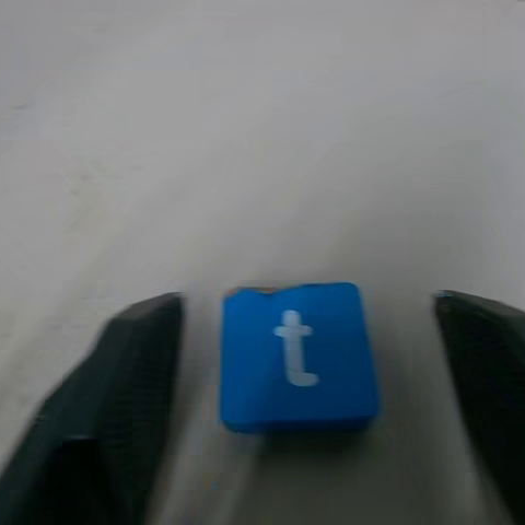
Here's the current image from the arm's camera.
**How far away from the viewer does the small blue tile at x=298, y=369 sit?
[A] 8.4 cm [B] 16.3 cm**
[A]

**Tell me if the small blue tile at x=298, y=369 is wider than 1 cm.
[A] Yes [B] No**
[A]

